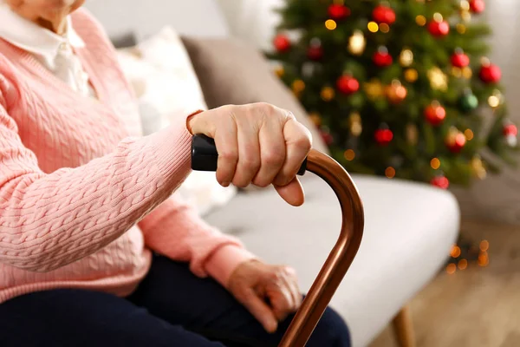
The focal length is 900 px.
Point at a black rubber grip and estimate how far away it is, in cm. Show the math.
Pixel: (211, 155)
Edge pixels: (191, 151), (305, 170)
Apparent span = √((305 - 191)² + (170 - 151)²) = 116 px
True span ≈ 11.9 cm
Depth = focal length × true span / apparent span = 900 × 11.9 / 116 = 92.3 cm
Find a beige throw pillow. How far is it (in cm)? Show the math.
Pixel: (171, 101)
Edge pixels: (148, 39), (211, 209)
Apparent span = √((211 - 148)² + (209 - 39)²) = 181 px
True span ≈ 35.8 cm
Depth = focal length × true span / apparent span = 900 × 35.8 / 181 = 178.0 cm
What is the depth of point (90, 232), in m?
1.025
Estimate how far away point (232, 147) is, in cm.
92.6
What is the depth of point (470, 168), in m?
2.394
